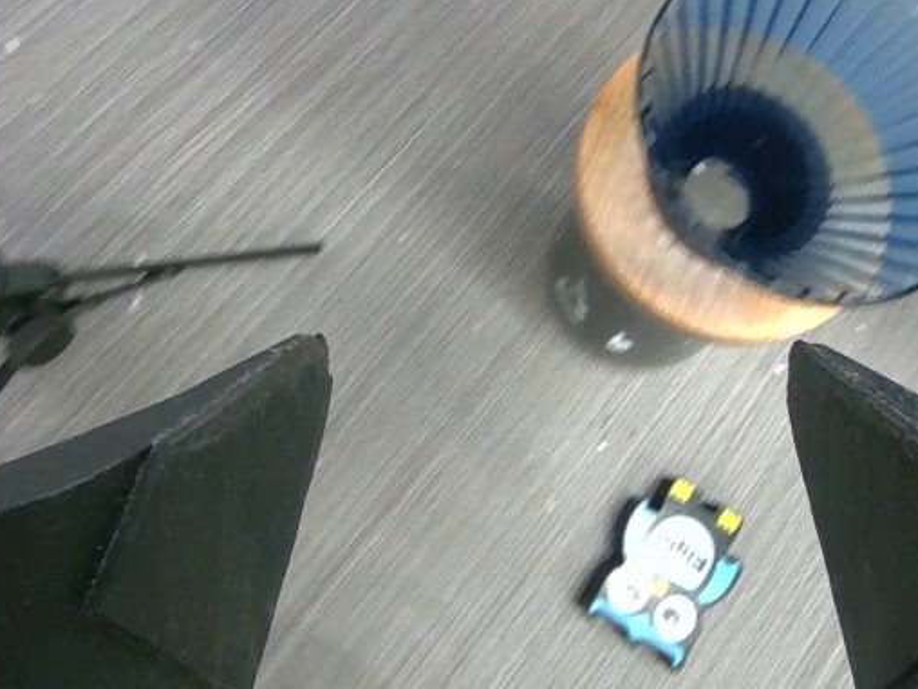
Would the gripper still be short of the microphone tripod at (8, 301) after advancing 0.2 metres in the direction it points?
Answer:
No.
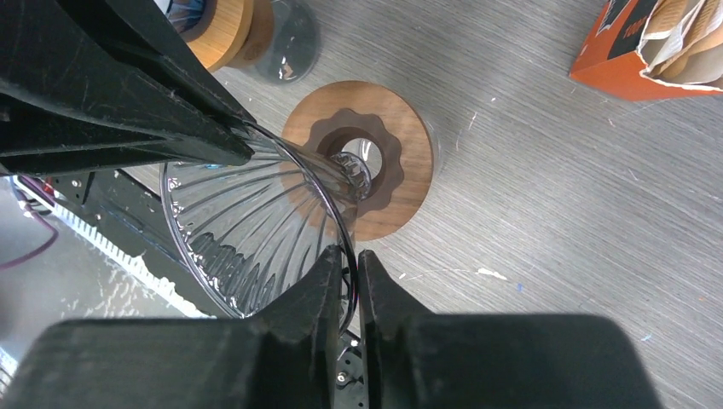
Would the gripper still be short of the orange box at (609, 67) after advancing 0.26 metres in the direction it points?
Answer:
No.
